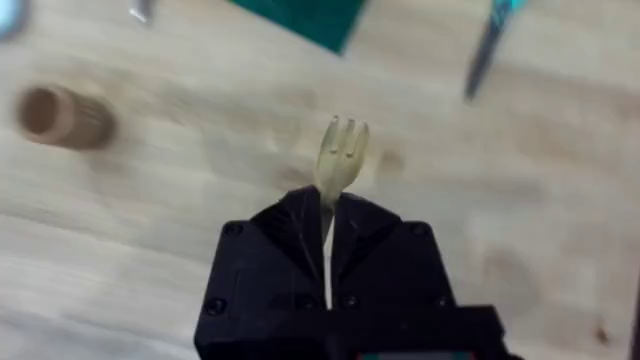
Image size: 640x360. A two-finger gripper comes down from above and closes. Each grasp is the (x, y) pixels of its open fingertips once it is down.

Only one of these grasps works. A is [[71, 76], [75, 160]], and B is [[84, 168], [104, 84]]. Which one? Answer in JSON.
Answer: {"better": "A", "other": "slips"}

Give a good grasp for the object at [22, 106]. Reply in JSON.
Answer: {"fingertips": [[55, 157], [79, 82]]}

